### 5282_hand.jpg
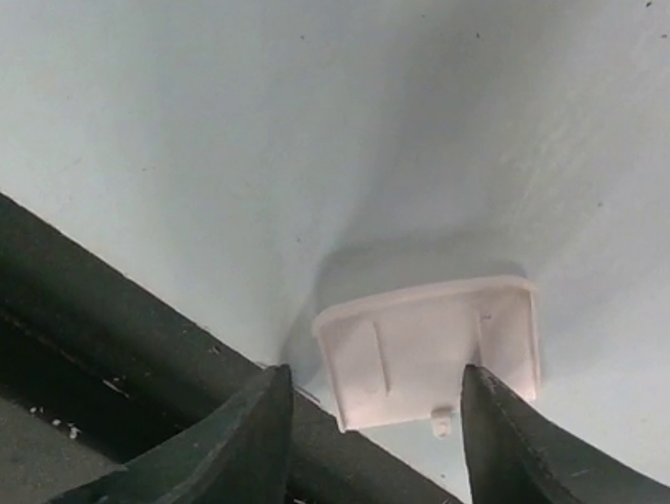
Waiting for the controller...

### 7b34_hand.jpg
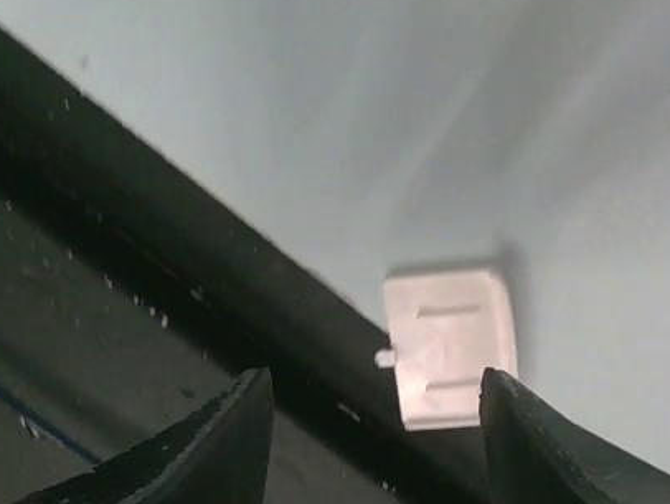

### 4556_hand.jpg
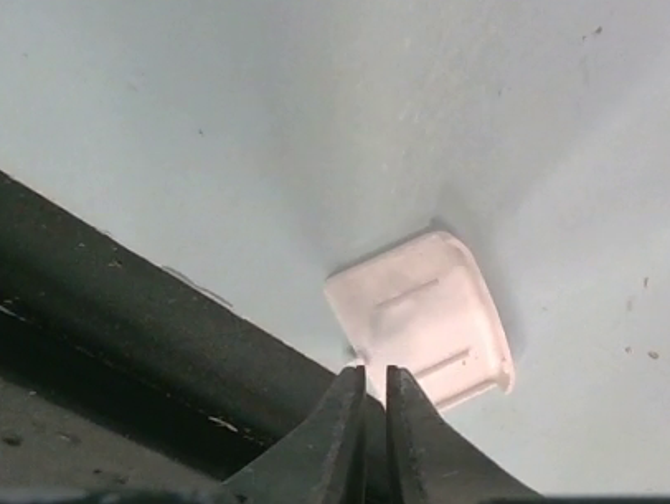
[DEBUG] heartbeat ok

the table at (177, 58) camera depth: 133 millimeters
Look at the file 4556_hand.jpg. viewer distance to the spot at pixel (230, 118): 138 millimeters
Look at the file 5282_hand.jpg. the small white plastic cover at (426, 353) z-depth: 148 millimeters
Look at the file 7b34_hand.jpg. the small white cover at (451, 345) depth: 188 millimeters
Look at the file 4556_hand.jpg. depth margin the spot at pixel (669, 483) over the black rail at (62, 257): 37 millimeters
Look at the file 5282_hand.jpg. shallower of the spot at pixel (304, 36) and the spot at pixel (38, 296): the spot at pixel (304, 36)
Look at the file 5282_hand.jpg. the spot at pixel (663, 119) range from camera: 129 millimeters
